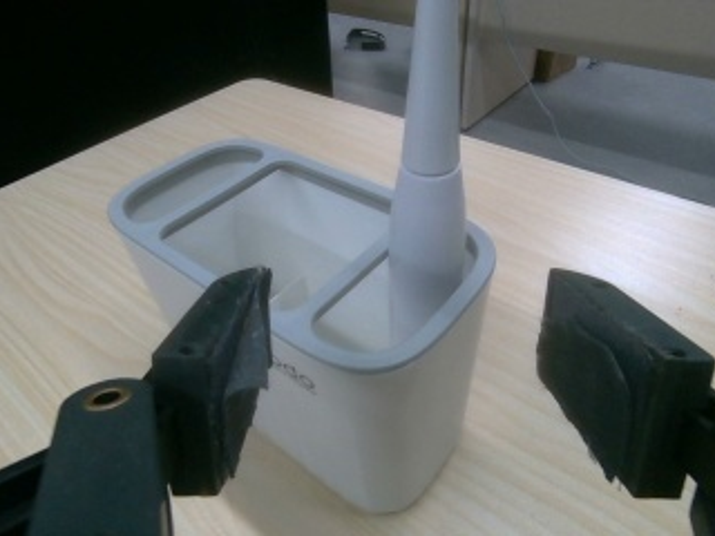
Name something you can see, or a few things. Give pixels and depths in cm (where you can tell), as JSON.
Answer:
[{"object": "handle", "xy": [432, 168], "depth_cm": 12.8}, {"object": "holder", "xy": [336, 336]}]

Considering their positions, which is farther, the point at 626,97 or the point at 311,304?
the point at 626,97

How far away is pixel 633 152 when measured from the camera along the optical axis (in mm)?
1533

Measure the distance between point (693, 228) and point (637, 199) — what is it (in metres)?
0.044

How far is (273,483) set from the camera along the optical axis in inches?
8.78

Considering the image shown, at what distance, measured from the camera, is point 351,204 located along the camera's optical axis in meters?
0.207

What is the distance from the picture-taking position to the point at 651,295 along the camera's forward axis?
29.3cm

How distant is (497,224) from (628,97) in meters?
1.847

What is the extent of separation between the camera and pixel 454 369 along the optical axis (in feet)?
0.544

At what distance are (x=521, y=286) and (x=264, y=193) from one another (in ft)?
0.562

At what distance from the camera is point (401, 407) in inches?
5.79

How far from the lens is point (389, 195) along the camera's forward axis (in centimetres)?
19.0

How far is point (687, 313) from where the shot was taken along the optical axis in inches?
11.05

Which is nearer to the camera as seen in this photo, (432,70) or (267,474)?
(432,70)

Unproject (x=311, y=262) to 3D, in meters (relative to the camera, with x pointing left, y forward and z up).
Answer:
(0.024, 0.255, 0.003)

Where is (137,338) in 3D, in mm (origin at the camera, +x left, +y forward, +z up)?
(133, 293, -43)

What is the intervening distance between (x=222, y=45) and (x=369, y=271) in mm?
1075

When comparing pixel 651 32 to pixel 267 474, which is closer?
pixel 267 474
